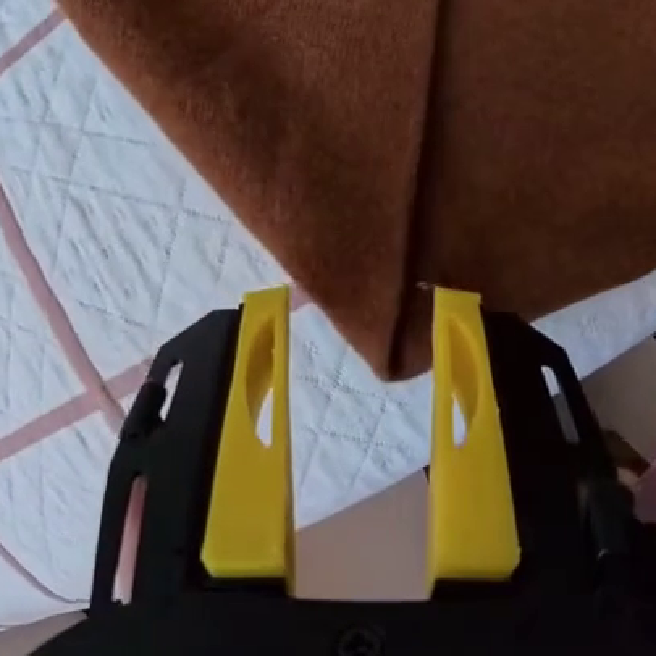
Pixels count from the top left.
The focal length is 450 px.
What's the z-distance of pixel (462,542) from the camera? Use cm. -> 6.6 cm
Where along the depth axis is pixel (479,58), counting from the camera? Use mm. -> 163 mm
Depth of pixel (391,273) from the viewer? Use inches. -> 7.2 in
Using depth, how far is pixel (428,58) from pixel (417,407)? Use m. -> 0.158 m
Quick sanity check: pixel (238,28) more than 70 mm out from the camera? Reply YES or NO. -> YES
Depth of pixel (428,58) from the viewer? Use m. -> 0.163 m
